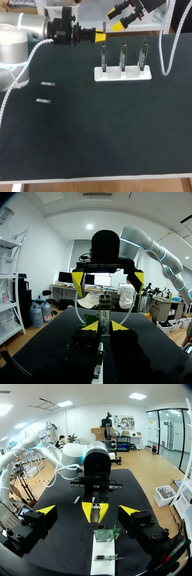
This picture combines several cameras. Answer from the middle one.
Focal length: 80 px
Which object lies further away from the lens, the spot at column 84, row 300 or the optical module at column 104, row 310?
spot at column 84, row 300
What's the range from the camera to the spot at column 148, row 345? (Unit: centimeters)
25.9
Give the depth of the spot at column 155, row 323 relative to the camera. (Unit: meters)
1.509
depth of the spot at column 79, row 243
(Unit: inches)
120.3
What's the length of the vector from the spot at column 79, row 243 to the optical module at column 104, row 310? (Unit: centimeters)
354.5
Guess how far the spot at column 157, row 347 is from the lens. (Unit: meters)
0.233
